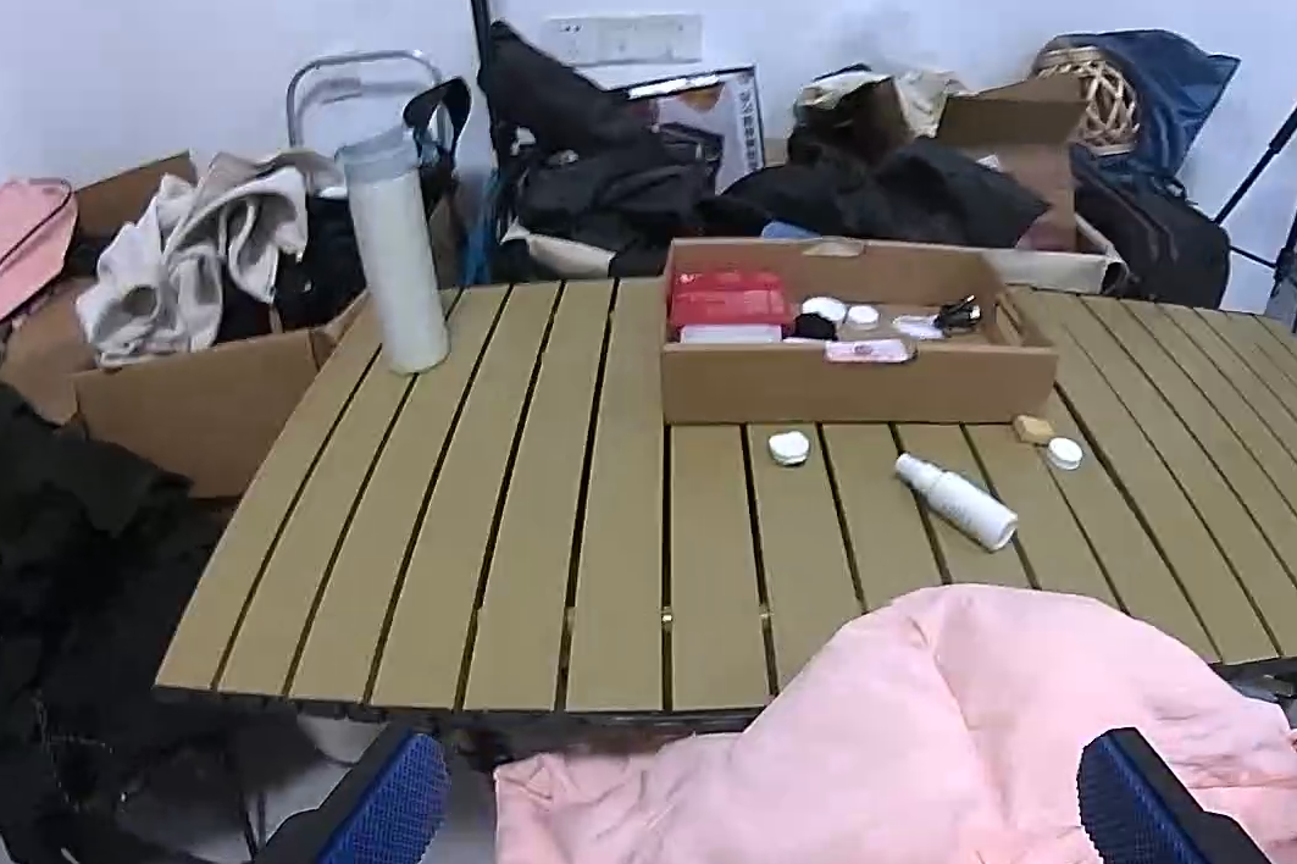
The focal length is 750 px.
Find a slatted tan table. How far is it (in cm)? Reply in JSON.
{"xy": [521, 532], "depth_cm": 47.2}
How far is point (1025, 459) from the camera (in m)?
0.548
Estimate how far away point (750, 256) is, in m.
0.673
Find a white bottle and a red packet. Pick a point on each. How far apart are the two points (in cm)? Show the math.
White bottle: pixel (954, 502), depth ≈ 47.5 cm
Red packet: pixel (729, 300), depth ≈ 63.4 cm
Difference in the image plane ≈ 23.3 cm
Depth difference = 63.4 − 47.5 = 15.9 cm
Distance = √(difference in the image plane² + depth difference²) = √(23.3² + 15.9²) = 28.2 cm
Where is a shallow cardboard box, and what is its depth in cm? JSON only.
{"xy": [857, 374], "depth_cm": 53.7}
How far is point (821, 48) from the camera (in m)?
1.027
